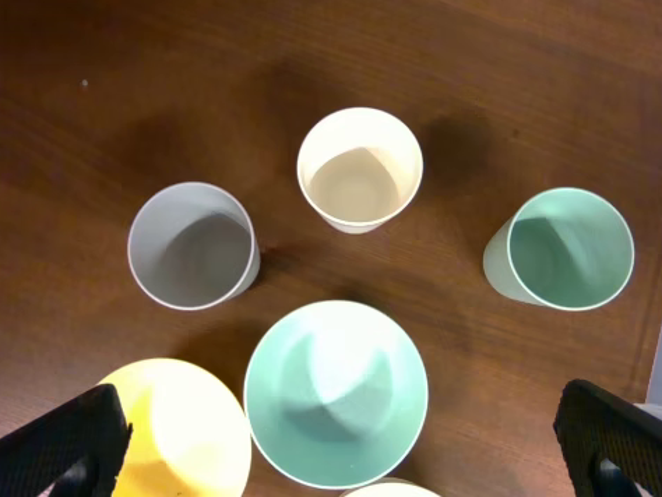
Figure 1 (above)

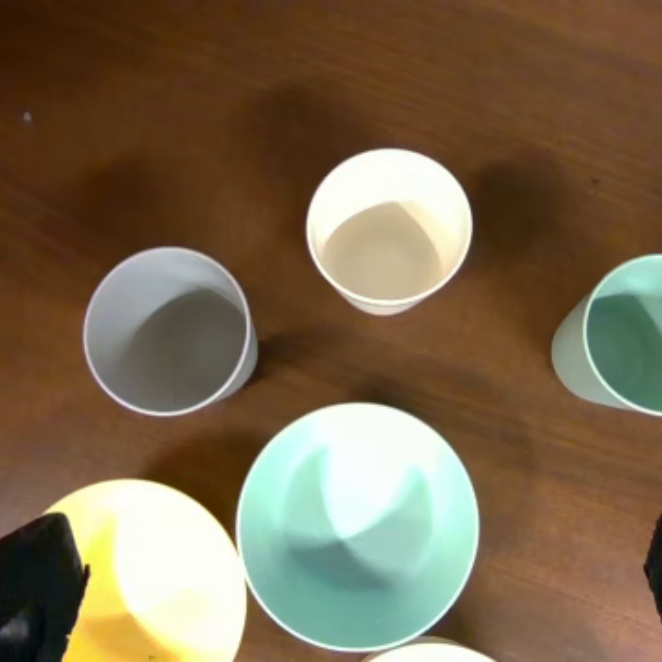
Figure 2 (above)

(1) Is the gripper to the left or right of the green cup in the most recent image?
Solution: left
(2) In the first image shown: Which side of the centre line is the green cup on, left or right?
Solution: right
